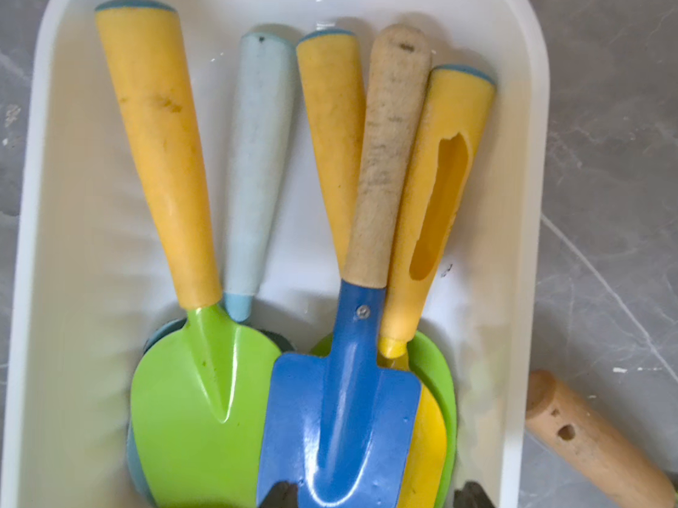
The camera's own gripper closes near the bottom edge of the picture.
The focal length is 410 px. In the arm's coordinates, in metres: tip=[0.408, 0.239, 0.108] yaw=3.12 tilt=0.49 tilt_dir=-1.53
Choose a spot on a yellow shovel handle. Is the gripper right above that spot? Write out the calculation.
Yellow shovel handle: at (139, 27)
Going straight down, the gripper lands at: (371, 408)
Gap right in the image: about -0.076 m
Gap up in the image: about 0.124 m
Image right, in the arm's axes = (cos(yaw), sin(yaw)) = (cos(3.12), sin(3.12)) = (-1.000, 0.022)
Image up, in the arm's axes = (-sin(yaw), cos(yaw)) = (-0.022, -1.000)
Move = gap right * image right + gap up * image up = -0.076 * (-1.000, 0.022) + 0.124 * (-0.022, -1.000) = (0.073, -0.126) m
Goal = tip + move = (0.408, 0.239) + (0.073, -0.126) = (0.481, 0.113) m
Length of the move = sqrt(0.073^2 + (-0.126)^2) = 0.146 m
Lined up (within 0.02 m)? 0.146 >= 0.02, so no
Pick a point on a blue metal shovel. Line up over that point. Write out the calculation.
Blue metal shovel: at (342, 406)
Going straight down, the gripper lands at: (371, 408)
Gap right in the image: about -0.012 m
Gap up in the image: about 0.002 m
Image right, in the arm's axes = (cos(yaw), sin(yaw)) = (cos(3.12), sin(3.12)) = (-1.000, 0.022)
Image up, in the arm's axes = (-sin(yaw), cos(yaw)) = (-0.022, -1.000)
Move = gap right * image right + gap up * image up = -0.012 * (-1.000, 0.022) + 0.002 * (-0.022, -1.000) = (0.012, -0.002) m
Goal = tip + move = (0.408, 0.239) + (0.012, -0.002) = (0.420, 0.237) m
Length of the move = sqrt(0.012^2 + (-0.002)^2) = 0.012 m
Lined up before moving (within 0.02 m)? 0.012 < 0.02, so yes
